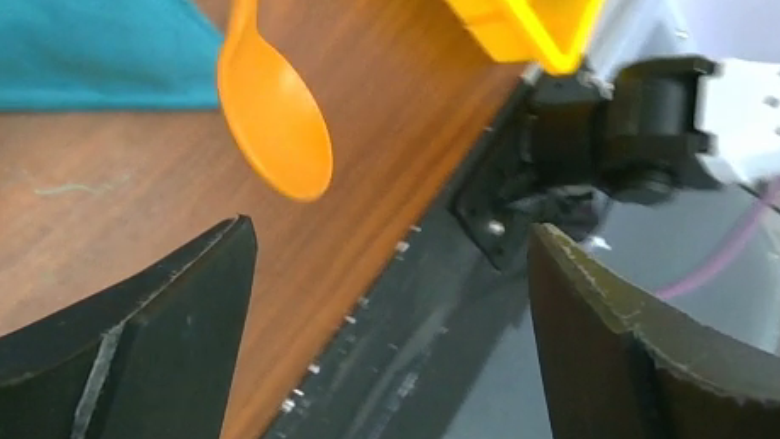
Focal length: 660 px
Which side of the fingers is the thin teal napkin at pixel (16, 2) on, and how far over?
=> From here, 16.3 centimeters left.
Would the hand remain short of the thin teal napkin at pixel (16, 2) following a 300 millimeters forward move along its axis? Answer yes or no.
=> No
